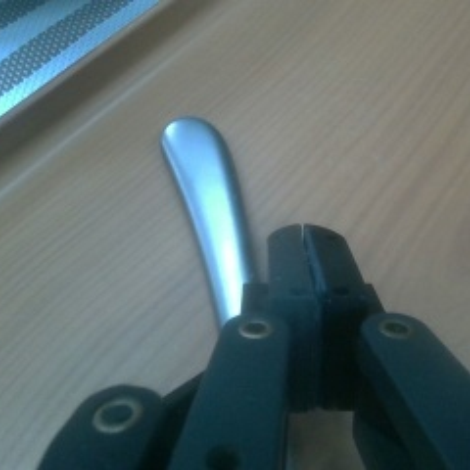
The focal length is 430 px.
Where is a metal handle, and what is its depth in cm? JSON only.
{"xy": [208, 210], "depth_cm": 11.7}
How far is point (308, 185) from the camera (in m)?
0.125
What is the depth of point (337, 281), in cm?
8.1
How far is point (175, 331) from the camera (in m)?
0.108
